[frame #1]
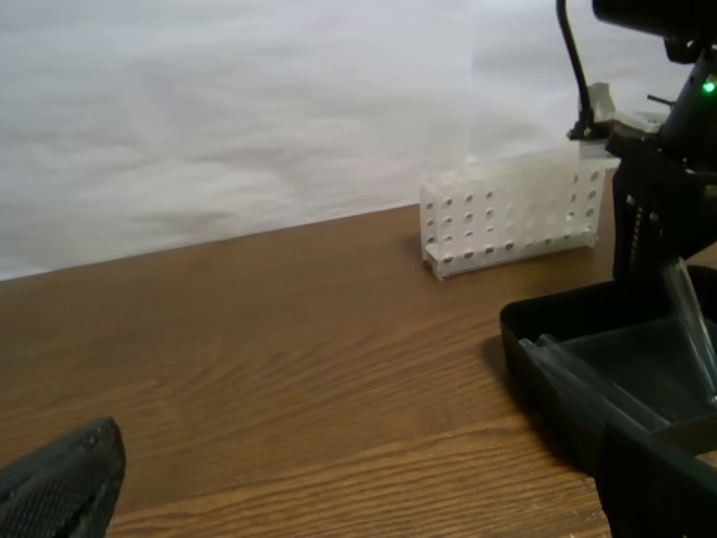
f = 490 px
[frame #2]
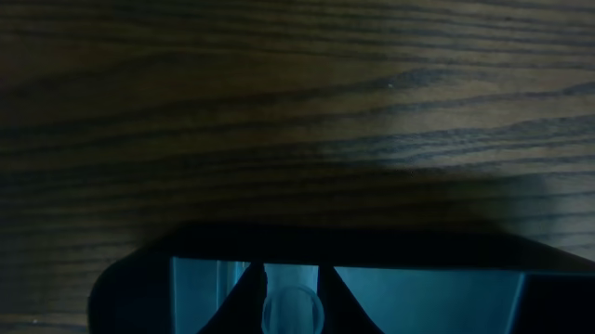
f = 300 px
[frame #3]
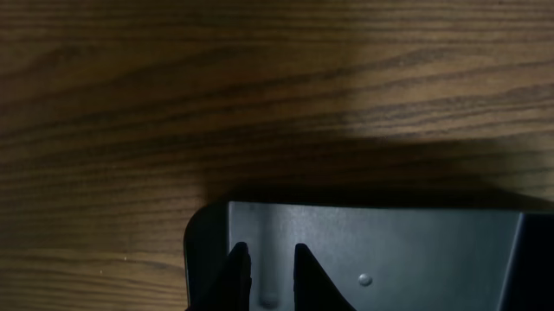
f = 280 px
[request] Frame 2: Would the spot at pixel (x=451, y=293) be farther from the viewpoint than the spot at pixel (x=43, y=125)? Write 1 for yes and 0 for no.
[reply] 1
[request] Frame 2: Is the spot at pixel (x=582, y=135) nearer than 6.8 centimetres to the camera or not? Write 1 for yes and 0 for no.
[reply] 0
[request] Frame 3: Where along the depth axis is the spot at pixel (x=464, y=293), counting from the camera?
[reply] About 16.3 centimetres.
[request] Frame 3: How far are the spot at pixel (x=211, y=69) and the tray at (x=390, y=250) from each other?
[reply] About 14.2 centimetres.
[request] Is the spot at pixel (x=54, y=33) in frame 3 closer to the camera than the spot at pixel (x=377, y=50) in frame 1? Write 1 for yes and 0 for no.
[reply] 1
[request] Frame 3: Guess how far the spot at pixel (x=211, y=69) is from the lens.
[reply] About 14.7 centimetres.
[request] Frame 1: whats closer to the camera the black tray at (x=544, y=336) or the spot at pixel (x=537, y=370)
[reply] The spot at pixel (x=537, y=370).
